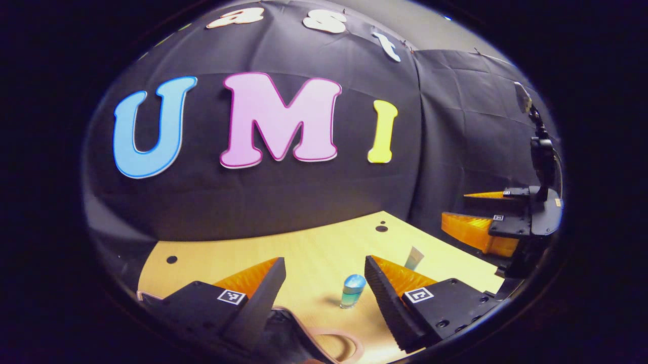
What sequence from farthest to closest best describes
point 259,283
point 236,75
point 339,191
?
1. point 339,191
2. point 236,75
3. point 259,283

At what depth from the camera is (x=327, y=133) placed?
0.47 meters

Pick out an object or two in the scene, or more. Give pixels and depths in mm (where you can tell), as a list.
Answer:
- light wooden tabletop [314, 248]: 447 mm
- pale teal squeeze tube [413, 258]

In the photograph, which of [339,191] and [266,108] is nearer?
[266,108]

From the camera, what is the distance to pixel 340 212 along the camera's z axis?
58.7cm

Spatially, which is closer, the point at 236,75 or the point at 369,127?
the point at 236,75

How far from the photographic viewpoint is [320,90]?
16.00 inches

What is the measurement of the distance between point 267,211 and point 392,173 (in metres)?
0.50

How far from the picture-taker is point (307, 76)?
1.245ft

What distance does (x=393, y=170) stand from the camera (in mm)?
615

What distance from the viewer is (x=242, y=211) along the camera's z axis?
1.450 ft

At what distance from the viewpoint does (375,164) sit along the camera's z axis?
0.58 meters

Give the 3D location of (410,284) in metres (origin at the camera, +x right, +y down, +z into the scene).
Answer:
(0.051, 0.067, 0.069)

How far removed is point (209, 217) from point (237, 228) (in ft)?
0.33

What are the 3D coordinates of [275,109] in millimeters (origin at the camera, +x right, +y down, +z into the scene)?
(-126, -223, 365)

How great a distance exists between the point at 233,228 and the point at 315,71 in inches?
24.28

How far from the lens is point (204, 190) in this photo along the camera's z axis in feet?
1.23

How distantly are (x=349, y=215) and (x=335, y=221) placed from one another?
0.201 feet
